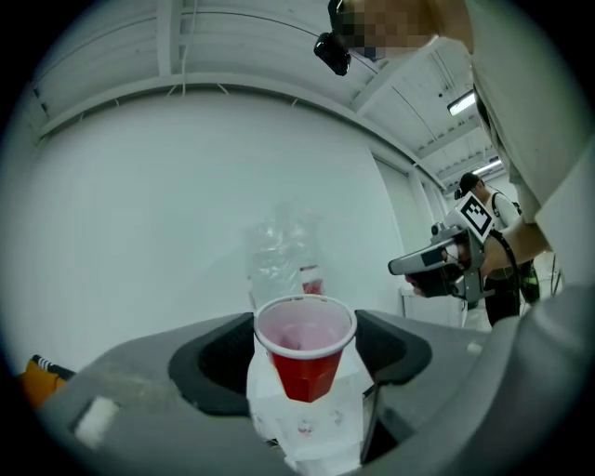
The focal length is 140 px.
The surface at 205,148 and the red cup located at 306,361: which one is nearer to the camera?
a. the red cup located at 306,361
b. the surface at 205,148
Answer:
a. the red cup located at 306,361
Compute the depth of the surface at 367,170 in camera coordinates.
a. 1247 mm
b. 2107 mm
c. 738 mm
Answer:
a. 1247 mm
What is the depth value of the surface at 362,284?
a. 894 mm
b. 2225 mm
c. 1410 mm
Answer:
a. 894 mm
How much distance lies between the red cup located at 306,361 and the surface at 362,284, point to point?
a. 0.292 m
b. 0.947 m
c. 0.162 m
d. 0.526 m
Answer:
b. 0.947 m
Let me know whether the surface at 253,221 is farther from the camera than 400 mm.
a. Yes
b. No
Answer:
a. Yes
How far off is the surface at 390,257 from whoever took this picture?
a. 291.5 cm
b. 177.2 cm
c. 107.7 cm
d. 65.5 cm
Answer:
c. 107.7 cm
